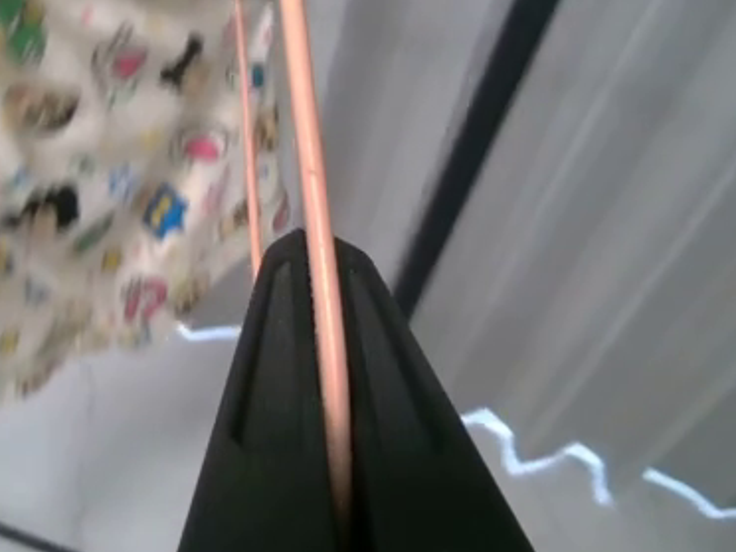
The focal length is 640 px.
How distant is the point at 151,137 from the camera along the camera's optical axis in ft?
1.518

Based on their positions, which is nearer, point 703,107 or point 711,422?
point 703,107

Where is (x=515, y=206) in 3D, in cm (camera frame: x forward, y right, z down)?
(109.5, 23.4, -11.3)

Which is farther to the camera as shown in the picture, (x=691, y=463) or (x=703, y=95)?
(x=691, y=463)

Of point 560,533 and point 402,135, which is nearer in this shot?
point 402,135

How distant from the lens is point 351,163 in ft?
3.535

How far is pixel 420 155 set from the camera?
1.052m

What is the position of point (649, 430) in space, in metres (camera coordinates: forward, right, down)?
(1.359, 0.546, 0.305)

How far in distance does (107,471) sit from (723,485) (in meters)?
1.250

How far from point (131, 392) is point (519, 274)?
30.65 inches

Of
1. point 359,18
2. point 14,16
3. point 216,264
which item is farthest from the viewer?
point 359,18

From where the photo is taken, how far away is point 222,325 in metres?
1.391

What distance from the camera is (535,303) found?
121.1 centimetres

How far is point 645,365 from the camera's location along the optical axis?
1.260 meters

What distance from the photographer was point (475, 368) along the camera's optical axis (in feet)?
4.404

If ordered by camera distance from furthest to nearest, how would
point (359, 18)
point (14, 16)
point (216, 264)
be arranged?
1. point (359, 18)
2. point (216, 264)
3. point (14, 16)

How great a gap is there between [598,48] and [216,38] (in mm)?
633

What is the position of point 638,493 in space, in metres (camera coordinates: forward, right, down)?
(1.446, 0.559, 0.459)

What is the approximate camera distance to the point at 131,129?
44.6 centimetres

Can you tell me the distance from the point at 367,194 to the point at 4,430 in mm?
801

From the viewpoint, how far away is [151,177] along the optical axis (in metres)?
0.488

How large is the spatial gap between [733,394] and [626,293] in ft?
1.032

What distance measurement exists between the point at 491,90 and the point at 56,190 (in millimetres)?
302
